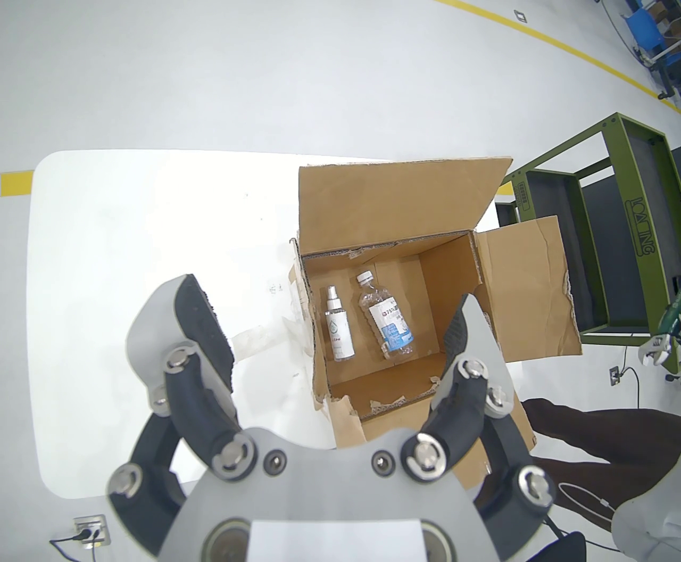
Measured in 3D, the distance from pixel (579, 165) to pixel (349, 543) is 269.0 cm.
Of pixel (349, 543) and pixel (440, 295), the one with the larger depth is pixel (440, 295).
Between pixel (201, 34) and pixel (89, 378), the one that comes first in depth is pixel (89, 378).
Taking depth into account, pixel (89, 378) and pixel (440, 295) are 65.2 cm apart.
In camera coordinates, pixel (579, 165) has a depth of 175.9 cm.
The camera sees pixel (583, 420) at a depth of 86.1 cm.
